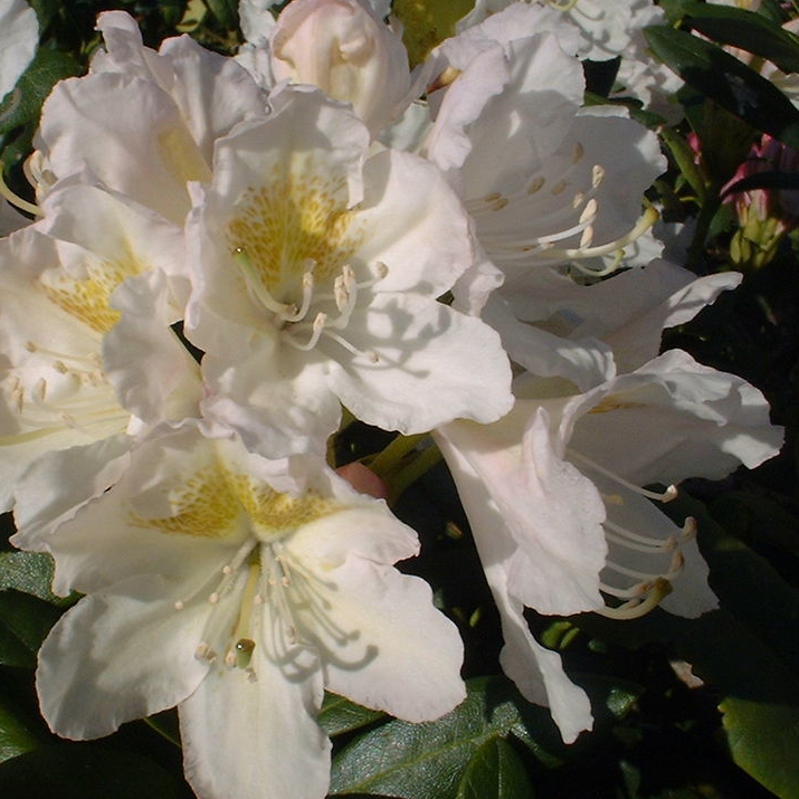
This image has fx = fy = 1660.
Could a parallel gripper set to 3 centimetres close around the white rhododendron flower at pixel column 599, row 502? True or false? false
